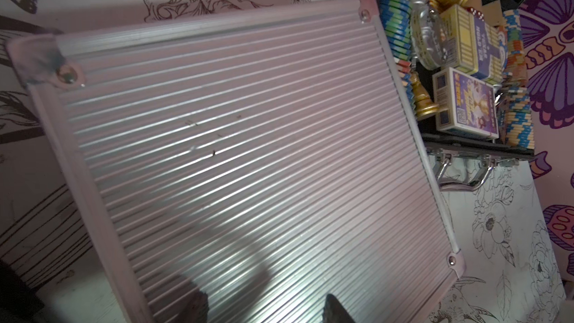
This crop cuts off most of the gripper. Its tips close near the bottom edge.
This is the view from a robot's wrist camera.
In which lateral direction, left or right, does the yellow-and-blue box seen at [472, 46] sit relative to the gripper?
right

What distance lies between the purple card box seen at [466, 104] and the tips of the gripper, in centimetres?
28.7 cm

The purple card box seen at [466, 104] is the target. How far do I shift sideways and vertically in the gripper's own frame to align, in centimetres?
21.3 cm to the right, 4.2 cm up

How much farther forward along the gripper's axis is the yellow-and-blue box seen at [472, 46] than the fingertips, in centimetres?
23.1 cm

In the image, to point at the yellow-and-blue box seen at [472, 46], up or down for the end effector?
up

